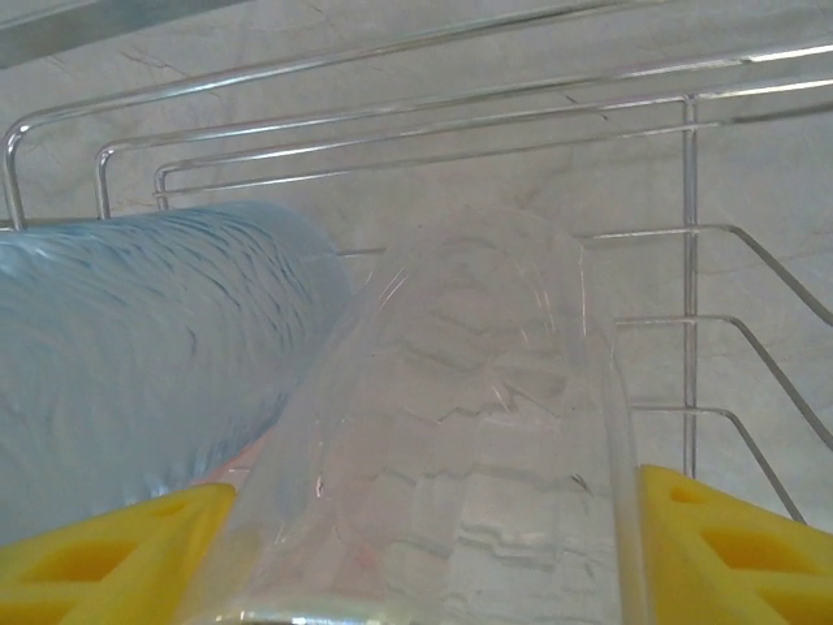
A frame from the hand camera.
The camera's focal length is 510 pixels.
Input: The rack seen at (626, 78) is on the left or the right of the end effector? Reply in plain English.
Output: The rack seen at (626, 78)? right.
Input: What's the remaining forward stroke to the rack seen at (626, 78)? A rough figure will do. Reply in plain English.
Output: Roughly 131 millimetres.
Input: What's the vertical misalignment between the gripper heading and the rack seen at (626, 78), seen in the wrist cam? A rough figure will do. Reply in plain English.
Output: Looks like 69 millimetres up.
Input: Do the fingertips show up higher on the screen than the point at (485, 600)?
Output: Yes.
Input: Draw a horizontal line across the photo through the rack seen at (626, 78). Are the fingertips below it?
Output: Yes.
